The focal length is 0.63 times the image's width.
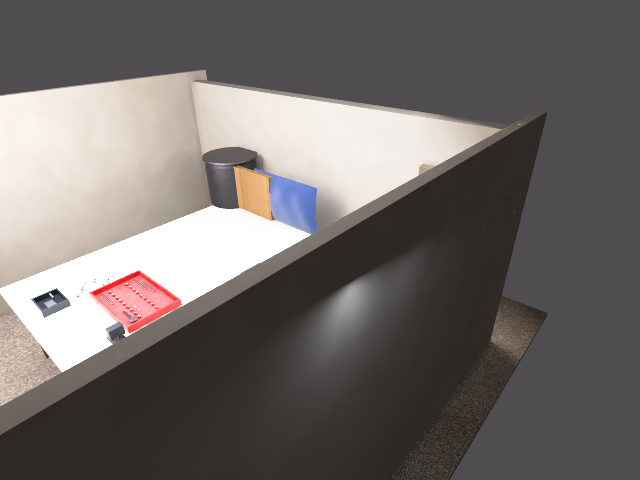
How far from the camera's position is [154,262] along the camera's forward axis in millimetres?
3506

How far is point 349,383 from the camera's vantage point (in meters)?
1.68

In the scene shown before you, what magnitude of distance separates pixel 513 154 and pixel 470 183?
61.0 centimetres

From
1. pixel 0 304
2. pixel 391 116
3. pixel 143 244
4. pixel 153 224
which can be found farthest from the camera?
pixel 153 224

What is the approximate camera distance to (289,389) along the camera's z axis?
1343 millimetres

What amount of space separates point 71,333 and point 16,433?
2.35 metres

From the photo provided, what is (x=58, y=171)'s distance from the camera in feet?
13.30

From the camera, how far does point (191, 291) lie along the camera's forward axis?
3.13m

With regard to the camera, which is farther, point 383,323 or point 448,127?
point 448,127

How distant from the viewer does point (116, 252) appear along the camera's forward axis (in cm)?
366.1

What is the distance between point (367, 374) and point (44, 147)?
12.506ft

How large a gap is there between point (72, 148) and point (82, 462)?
404.6 cm

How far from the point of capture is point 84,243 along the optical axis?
446.5 cm

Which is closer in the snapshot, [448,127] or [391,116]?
[448,127]

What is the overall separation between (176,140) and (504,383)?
14.003 ft

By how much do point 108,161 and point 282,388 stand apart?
3.97 m

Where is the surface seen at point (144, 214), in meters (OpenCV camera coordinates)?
(-2.090, -0.304, 4.893)

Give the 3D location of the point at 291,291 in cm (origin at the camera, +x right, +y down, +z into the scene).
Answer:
(-8.2, 14.8, 118.2)

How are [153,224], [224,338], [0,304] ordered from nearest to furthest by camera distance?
[224,338] < [0,304] < [153,224]

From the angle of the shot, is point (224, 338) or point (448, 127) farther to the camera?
point (448, 127)

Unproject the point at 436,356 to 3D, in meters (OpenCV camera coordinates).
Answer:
(0.718, 0.718, 2.533)

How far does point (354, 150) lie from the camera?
11.812ft

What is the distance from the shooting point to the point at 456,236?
2116 mm
